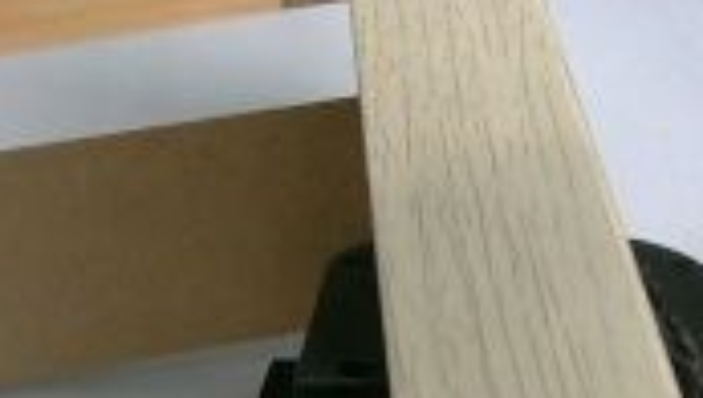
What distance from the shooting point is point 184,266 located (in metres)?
0.230

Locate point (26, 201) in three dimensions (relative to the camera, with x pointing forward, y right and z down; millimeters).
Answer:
(225, -79, 1)

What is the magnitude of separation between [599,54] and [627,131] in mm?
61

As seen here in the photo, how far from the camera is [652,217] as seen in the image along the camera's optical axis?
0.374m

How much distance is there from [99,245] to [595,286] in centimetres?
17.7

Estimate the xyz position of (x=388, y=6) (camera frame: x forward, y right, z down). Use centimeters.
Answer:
(10.4, 0.4, -2.2)

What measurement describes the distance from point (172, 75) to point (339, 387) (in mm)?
304

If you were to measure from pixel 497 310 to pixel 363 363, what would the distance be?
16 millimetres

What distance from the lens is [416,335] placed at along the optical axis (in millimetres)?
70

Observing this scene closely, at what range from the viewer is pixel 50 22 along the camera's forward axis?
401 mm

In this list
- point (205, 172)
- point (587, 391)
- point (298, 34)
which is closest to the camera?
point (587, 391)

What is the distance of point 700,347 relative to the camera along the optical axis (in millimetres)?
78

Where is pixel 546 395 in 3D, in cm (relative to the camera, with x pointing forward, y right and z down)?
(6.5, 1.5, 1.5)

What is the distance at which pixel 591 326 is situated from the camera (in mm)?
69

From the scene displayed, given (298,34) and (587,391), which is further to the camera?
(298,34)

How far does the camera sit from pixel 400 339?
0.070 meters

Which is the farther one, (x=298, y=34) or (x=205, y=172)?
(x=298, y=34)

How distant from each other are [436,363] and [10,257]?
0.186 metres

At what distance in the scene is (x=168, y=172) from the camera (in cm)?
22.3

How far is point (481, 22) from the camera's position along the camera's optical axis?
0.330ft

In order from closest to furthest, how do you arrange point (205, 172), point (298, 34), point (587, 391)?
point (587, 391), point (205, 172), point (298, 34)
